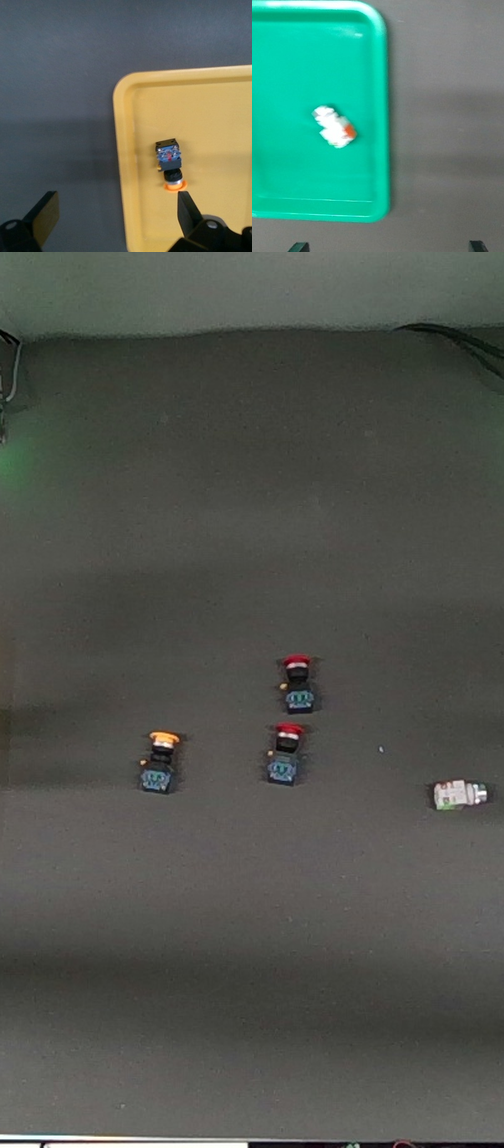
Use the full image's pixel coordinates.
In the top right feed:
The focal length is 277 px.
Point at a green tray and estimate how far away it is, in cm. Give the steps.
Position in the image: (271, 88)
Edges: (285, 1), (285, 219)
Size in the image = 219 − 1 = 218 px
Physical size ≈ 33.4 cm
Depth = focal length × physical size / size in the image = 277 × 33.4 / 218 = 42.4 cm
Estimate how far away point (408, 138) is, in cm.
43.5
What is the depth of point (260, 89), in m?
0.414
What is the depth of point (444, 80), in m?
0.397
